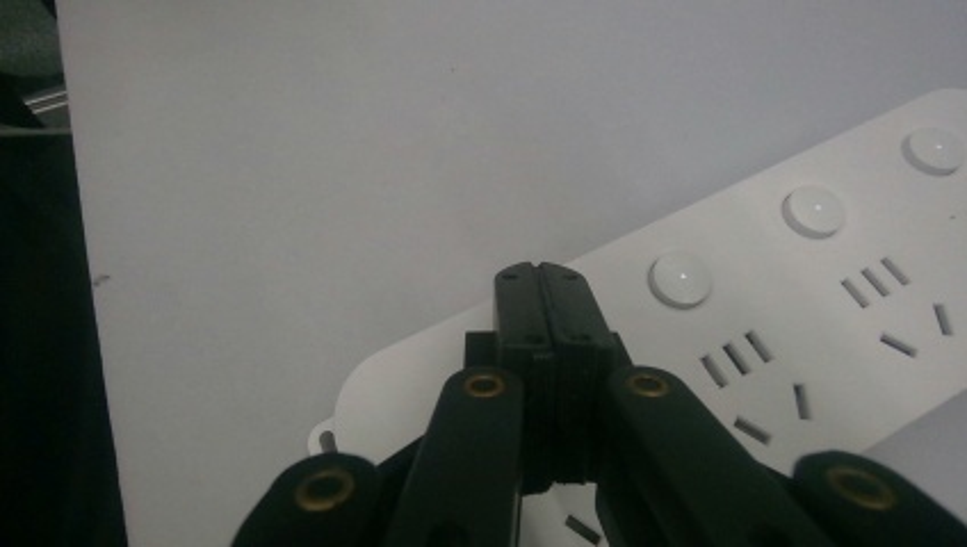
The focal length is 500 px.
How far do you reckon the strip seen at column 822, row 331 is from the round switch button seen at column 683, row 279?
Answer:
about 0.033 m
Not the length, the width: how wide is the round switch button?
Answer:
about 0.015 m
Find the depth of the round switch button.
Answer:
about 0.118 m
